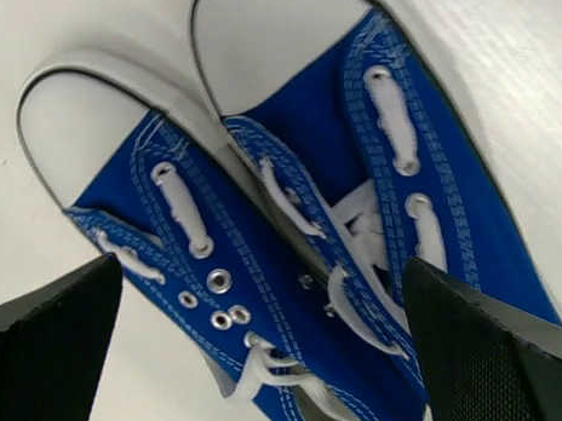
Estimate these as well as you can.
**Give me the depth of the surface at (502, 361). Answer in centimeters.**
8.6 centimeters, roughly.

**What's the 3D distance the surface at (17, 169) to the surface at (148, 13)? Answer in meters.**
Around 0.118 meters, point to point.

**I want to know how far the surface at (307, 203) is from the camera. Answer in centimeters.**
The surface at (307, 203) sits about 17.8 centimeters away.

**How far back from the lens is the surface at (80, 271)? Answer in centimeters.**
About 12.3 centimeters.

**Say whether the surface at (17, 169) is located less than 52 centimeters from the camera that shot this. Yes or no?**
Yes.

